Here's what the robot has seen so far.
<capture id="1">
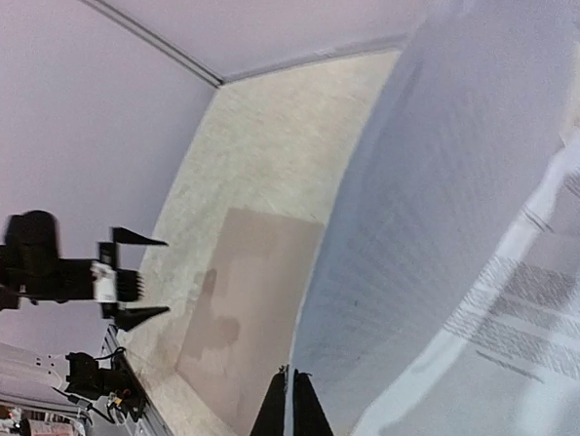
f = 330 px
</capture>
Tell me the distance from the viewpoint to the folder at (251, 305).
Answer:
17.8in.
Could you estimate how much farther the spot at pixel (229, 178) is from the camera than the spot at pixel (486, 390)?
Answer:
15.0in.
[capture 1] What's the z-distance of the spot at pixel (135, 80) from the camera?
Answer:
28.6in.
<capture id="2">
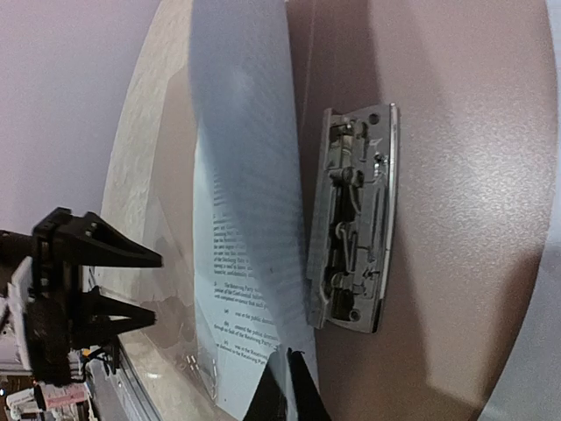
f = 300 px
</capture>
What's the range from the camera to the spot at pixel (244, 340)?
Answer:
6.7in.
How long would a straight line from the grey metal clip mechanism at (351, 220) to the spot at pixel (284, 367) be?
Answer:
2.7in.
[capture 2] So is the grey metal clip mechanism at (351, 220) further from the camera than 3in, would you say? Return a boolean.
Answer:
True
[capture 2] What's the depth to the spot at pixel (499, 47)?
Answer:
3.3in.
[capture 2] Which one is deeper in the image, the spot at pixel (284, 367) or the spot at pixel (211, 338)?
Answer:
The spot at pixel (211, 338).
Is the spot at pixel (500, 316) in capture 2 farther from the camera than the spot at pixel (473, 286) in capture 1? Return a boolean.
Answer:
False
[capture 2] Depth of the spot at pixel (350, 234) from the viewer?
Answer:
5.0in.
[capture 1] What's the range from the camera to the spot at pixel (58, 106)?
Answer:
24.1in.
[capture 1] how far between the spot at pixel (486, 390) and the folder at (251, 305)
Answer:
12.6in.
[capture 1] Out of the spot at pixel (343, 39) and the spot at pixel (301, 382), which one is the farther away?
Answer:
The spot at pixel (343, 39).
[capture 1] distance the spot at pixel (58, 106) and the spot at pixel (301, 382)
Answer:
31.9in.
